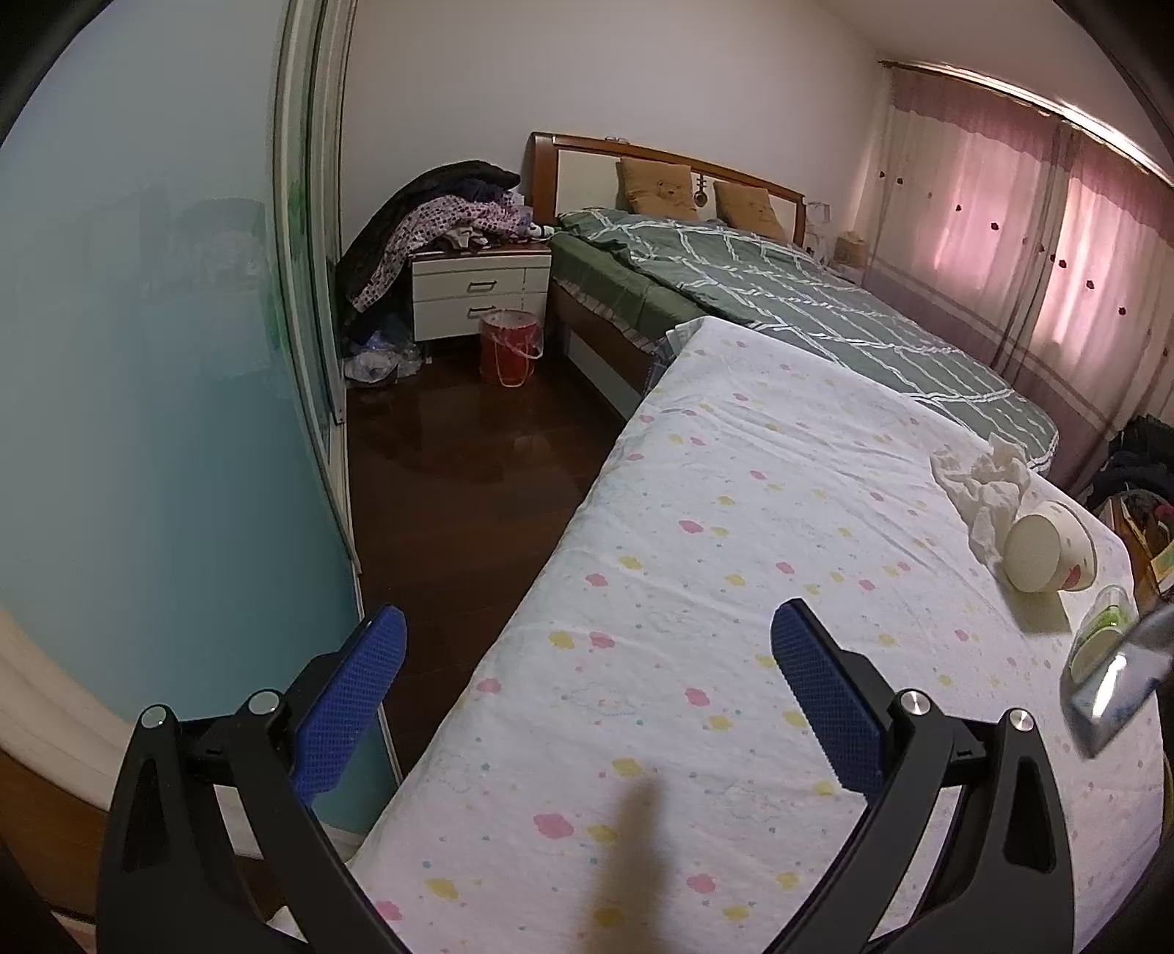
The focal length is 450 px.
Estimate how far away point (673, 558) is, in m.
0.19
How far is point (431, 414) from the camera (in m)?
1.53
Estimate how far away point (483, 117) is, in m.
1.49
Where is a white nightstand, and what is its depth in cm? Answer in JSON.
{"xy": [454, 289], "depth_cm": 160.1}
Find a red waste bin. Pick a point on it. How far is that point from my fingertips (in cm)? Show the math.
Where the fingertips would meet: pixel (581, 601), depth: about 13.1 cm
Red waste bin: pixel (511, 336), depth: about 162.4 cm
Forward = object depth - fingertip depth = 162.4 - 13.1 = 149.3 cm
Right of the fingertips: about -26.5 cm
Down from the fingertips: about -59.0 cm
Distance = sqrt(forward^2 + right^2 + down^2) = sqrt(149.3^2 + (-26.5)^2 + (-59.0)^2) = 162.7 cm
